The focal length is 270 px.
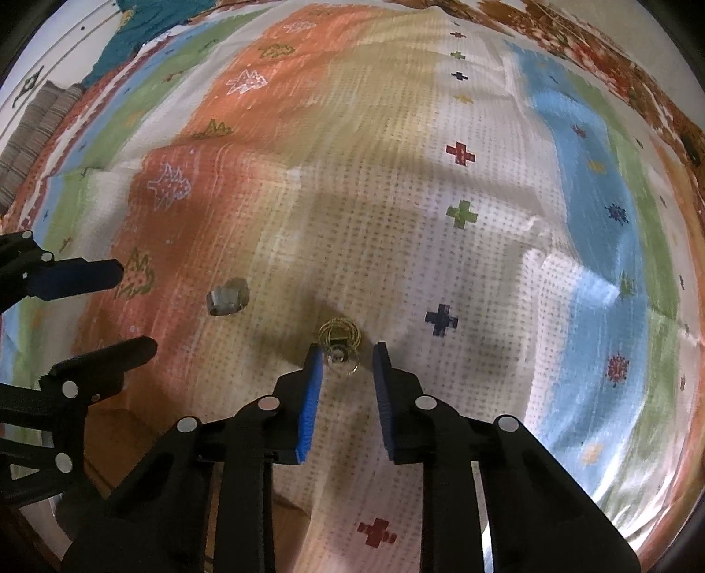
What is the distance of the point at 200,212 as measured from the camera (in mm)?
147

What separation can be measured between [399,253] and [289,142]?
101 millimetres

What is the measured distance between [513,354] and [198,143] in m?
0.24

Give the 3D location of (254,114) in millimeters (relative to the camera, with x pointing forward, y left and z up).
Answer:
(171, 76, 135)

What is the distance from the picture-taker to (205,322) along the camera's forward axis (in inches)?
5.14

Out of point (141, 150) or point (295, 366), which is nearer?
point (295, 366)

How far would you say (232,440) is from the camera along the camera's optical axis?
0.06 m

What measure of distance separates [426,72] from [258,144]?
0.16 m

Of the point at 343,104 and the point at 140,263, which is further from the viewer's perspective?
the point at 343,104

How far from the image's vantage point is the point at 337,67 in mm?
182

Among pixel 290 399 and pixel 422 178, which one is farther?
pixel 422 178

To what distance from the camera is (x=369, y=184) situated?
0.14 m

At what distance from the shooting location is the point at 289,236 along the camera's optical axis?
0.14m

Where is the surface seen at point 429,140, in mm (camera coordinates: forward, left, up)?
(151, -50, 95)

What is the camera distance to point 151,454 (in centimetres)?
5.0

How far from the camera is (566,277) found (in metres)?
0.12

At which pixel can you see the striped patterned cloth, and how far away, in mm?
[506, 273], 123 mm

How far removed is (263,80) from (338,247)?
0.19m

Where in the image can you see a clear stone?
(337, 355)
